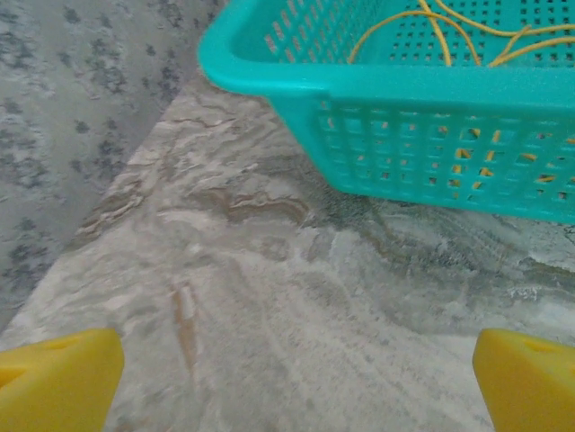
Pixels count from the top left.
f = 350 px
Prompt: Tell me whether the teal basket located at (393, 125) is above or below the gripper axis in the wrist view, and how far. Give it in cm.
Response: 4.6 up

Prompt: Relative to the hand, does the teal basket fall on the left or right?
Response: right

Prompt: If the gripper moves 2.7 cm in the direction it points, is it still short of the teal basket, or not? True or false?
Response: true

